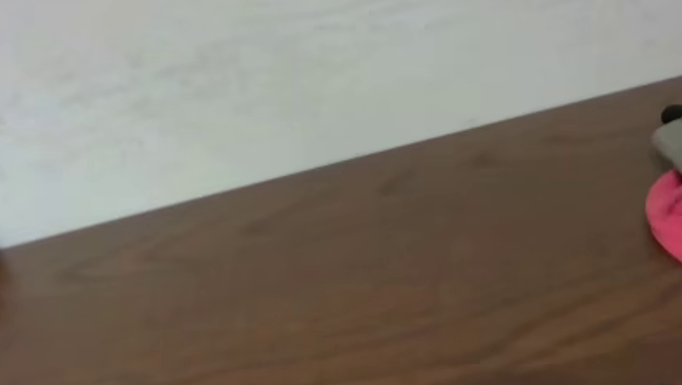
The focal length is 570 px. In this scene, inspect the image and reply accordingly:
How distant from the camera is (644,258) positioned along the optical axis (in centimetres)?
35.2

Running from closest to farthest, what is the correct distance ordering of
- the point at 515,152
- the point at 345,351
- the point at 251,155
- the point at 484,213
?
1. the point at 345,351
2. the point at 484,213
3. the point at 515,152
4. the point at 251,155

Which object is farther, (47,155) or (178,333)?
(47,155)

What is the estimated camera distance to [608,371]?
28.4 cm

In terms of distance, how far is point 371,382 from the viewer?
326mm

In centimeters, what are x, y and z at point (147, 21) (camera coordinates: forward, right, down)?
(54.8, -18.1, -15.9)

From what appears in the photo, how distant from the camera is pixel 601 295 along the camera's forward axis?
33.5 cm

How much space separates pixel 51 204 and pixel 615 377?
591 millimetres

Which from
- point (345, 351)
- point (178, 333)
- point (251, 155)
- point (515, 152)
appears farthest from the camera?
point (251, 155)

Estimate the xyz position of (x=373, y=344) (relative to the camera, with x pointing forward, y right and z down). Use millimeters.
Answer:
(355, 21, 97)

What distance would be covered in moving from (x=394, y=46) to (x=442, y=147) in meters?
0.11

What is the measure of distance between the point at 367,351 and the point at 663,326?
0.17 metres

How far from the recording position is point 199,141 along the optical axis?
602 mm

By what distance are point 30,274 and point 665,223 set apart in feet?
1.91

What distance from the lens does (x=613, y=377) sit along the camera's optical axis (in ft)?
0.92

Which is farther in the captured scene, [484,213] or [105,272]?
[105,272]

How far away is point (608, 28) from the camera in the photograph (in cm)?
55.7

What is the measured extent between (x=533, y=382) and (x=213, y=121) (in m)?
0.42

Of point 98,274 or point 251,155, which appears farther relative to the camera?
point 251,155

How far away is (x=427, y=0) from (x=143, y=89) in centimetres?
29.1

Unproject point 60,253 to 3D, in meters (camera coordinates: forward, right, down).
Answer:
(0.614, -0.301, 0.066)

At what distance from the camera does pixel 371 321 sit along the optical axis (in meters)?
0.38

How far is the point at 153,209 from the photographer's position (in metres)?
0.64
